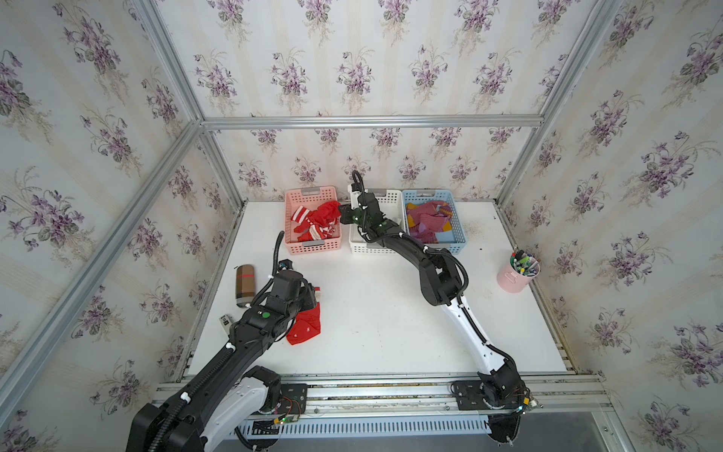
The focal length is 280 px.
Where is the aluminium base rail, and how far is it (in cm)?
(358, 393), 75.8 cm
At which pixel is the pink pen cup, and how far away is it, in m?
(514, 276), 0.880 m
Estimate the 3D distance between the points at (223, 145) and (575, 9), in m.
1.183
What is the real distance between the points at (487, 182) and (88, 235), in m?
1.298
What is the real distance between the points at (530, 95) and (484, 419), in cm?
100.2
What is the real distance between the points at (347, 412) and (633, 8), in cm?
125.0
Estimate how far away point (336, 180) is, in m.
1.167
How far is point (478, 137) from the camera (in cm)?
105.5
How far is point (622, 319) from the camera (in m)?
0.715
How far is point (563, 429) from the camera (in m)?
0.704
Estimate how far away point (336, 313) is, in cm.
89.7
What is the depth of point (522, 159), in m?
1.075
